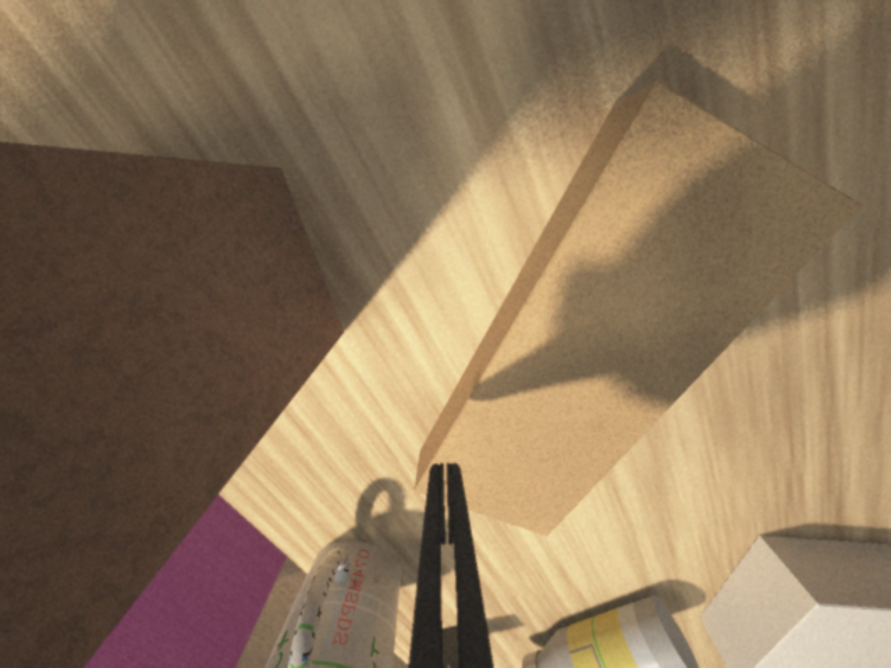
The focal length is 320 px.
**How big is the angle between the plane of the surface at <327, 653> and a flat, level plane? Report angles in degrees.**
88

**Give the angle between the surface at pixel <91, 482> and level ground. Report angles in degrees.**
90

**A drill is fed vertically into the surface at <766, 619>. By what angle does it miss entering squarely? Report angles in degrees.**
90

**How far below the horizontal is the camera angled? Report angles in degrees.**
65

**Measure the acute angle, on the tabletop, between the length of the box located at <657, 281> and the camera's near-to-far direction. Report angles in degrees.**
19

